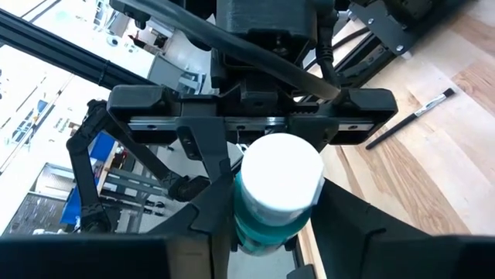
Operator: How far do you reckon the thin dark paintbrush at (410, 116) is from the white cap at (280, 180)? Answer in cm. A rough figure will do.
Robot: about 36 cm
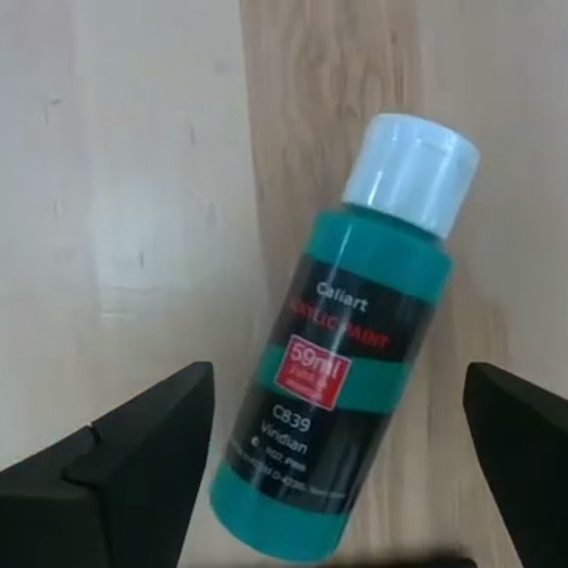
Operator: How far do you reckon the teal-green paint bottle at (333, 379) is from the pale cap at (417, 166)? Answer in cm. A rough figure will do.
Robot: about 5 cm
